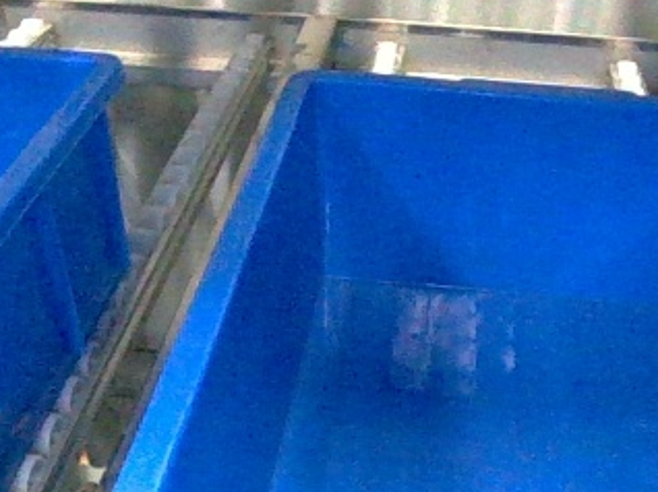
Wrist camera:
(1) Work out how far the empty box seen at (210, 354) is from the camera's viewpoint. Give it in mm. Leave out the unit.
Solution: 381
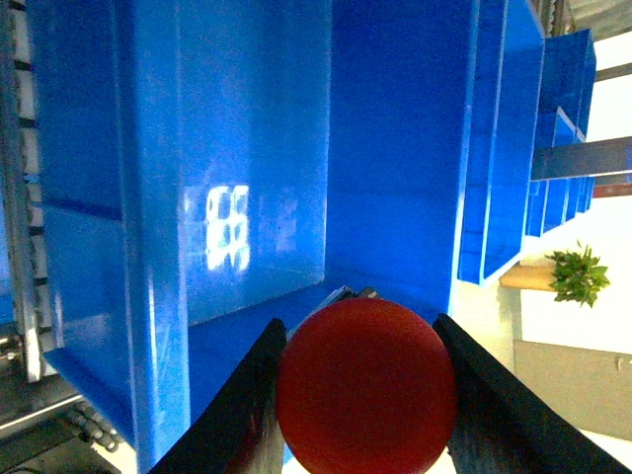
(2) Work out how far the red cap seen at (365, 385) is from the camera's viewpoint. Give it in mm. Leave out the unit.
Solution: 78
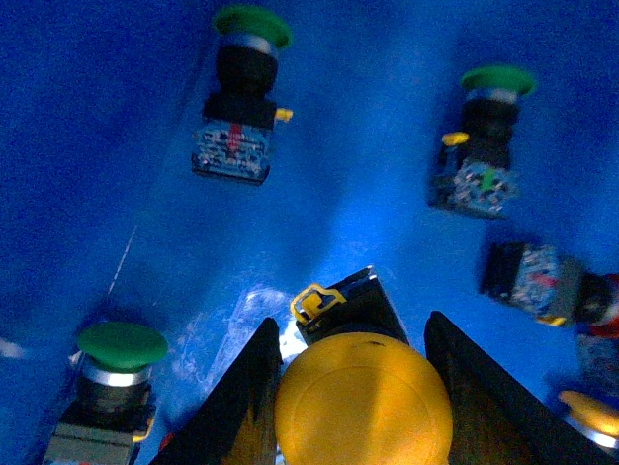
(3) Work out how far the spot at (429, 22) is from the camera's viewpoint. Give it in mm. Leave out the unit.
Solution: 231
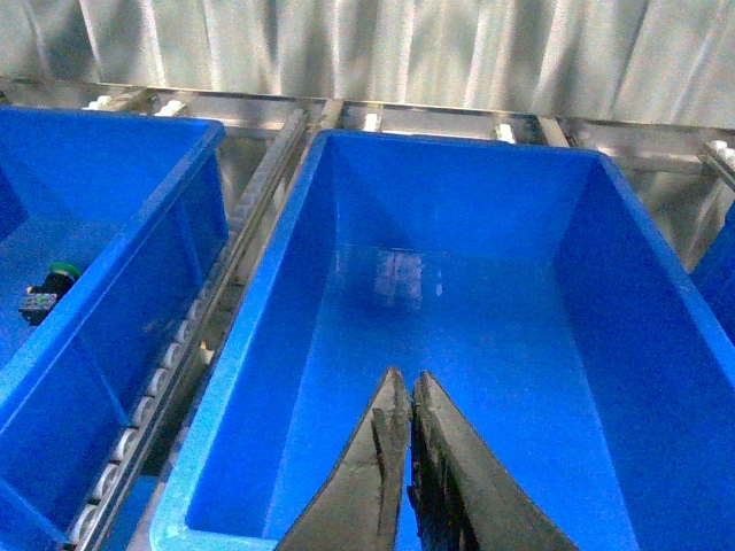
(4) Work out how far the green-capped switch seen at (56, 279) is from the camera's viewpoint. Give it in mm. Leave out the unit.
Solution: 581
